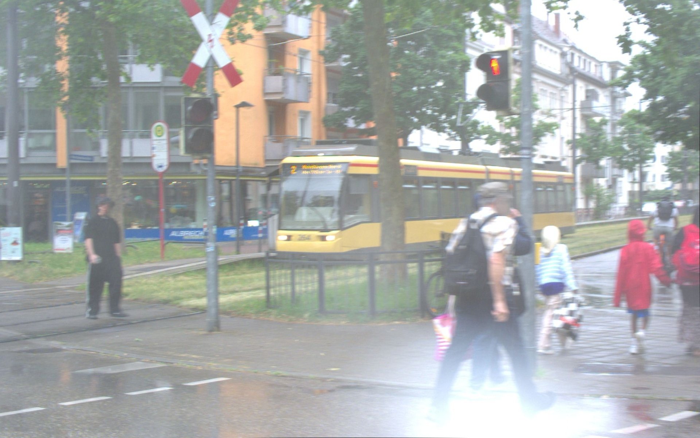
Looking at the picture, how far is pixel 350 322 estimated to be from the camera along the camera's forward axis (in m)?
17.4

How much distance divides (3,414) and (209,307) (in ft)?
34.7

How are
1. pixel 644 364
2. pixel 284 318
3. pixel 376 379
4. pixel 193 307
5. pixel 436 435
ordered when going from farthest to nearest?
1. pixel 193 307
2. pixel 284 318
3. pixel 644 364
4. pixel 376 379
5. pixel 436 435

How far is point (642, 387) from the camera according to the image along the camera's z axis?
36.3 feet

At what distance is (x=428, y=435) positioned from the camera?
28.2 ft

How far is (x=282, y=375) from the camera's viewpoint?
12.0 meters

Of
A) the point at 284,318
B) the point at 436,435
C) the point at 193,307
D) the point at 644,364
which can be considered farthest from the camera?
the point at 193,307

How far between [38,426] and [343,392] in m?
2.68

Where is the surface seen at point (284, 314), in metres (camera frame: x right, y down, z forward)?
(-0.93, 1.46, 18.44)

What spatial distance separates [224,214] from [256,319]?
95.4 ft

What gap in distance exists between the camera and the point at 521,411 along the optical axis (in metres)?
9.19

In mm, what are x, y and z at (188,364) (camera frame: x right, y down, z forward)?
(-1667, 1561, 13090)

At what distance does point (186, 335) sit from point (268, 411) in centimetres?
647

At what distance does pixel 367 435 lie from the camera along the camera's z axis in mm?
8617

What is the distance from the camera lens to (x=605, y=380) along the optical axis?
11.5 m

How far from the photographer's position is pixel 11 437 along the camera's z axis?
881cm

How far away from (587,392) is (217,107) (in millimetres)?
36738

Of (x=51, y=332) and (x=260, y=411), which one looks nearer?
(x=260, y=411)

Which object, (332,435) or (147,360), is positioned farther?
(147,360)

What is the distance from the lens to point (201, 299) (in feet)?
72.3

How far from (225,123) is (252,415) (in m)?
39.0

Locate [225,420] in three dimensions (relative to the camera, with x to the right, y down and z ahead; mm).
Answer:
(-922, 1545, 9460)
